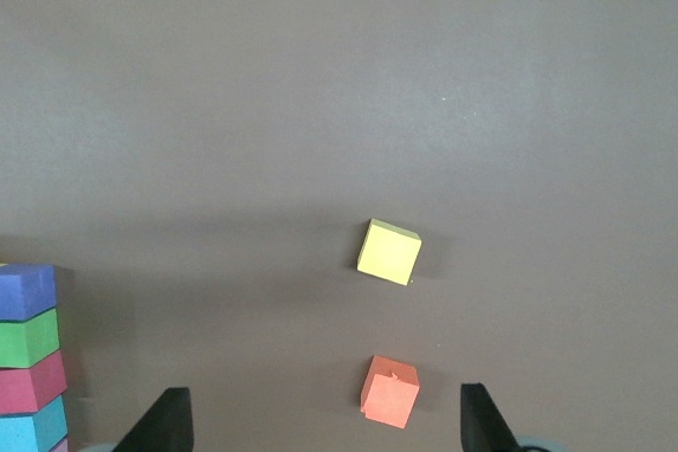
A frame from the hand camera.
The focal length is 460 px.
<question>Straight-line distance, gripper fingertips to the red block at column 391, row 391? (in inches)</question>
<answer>approximately 17.3in</answer>
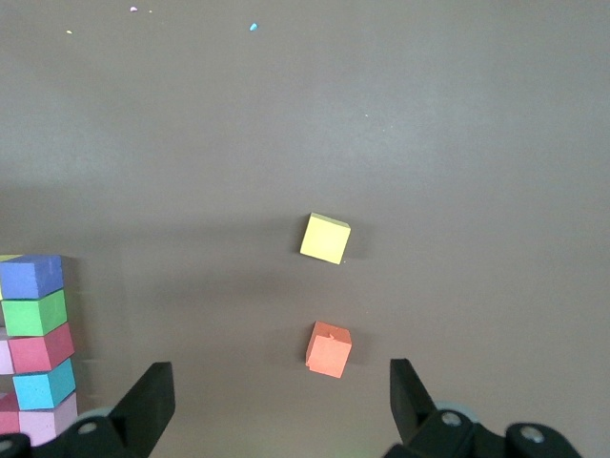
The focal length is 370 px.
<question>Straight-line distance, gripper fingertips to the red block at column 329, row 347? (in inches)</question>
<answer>approximately 17.3in</answer>
